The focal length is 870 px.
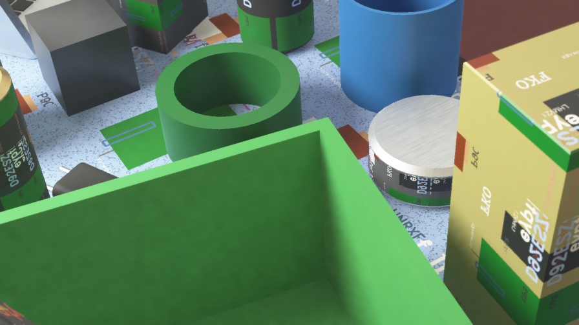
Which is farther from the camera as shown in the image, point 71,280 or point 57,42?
point 57,42

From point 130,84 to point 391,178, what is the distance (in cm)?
23.5

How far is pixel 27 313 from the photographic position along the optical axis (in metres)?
0.46

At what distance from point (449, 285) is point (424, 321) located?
0.09m

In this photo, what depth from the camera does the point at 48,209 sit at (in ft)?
1.38

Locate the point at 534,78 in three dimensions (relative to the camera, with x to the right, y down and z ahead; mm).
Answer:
(103, -35, 367)

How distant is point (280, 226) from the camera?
48.9 centimetres

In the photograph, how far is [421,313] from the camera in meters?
0.39

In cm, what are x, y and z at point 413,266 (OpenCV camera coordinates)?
(5.4, 4.6, 38.1)

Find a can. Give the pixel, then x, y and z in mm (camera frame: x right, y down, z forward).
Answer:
(415,149), at (82, -8, 568)

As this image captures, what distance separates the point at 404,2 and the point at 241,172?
29.1cm

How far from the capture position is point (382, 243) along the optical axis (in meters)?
0.41

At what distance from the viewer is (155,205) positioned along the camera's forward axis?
17.53 inches

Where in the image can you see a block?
(83, 53)

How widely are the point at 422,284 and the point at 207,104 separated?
1.076 feet

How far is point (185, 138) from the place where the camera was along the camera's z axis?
59.1cm

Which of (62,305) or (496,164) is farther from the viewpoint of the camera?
(62,305)

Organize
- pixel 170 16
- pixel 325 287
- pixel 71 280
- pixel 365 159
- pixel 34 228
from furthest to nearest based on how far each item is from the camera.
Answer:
pixel 170 16, pixel 365 159, pixel 325 287, pixel 71 280, pixel 34 228

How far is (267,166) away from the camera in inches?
18.01
